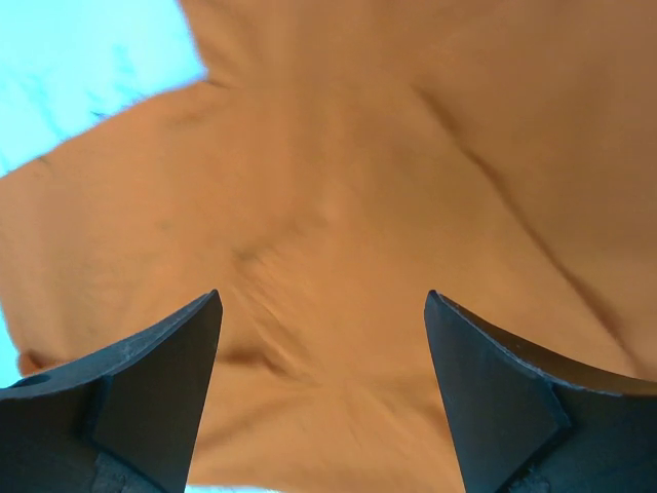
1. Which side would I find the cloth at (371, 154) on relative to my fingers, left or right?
right
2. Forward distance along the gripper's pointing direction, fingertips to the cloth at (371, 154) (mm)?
90
